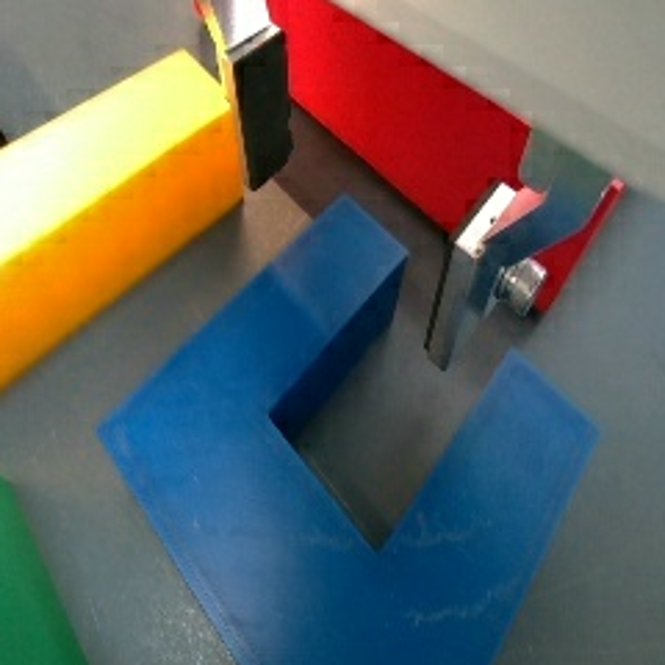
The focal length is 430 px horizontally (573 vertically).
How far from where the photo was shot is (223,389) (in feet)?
0.395

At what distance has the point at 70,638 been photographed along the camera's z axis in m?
0.114

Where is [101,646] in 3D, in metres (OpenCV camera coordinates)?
(-0.064, 0.065, 0.118)

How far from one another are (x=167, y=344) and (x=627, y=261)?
19.8 cm

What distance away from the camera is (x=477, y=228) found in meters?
0.110

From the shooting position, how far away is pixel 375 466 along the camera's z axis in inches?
5.73

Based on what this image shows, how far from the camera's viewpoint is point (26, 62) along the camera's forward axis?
0.750ft

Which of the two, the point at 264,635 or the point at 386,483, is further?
the point at 386,483

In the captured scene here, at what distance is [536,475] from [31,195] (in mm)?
166

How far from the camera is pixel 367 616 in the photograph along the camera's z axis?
9.9 centimetres

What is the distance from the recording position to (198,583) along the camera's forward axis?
0.099 metres

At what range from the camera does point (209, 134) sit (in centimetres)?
16.3

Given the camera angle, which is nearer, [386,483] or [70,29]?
[386,483]

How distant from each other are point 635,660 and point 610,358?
8.1 centimetres

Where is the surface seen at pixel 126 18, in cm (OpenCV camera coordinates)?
(-12.3, -14.1, 25.3)

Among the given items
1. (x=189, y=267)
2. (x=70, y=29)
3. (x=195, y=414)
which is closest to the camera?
(x=195, y=414)

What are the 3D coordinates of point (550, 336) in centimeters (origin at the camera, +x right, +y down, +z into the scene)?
(8.7, 0.1, 17.3)

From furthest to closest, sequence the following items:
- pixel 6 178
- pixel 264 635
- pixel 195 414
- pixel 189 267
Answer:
pixel 189 267 > pixel 6 178 > pixel 195 414 > pixel 264 635

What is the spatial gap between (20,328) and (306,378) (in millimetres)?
99

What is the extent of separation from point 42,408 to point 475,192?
0.168 meters

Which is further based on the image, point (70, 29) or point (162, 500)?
point (70, 29)

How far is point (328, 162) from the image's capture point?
20.9cm

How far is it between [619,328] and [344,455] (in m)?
0.122
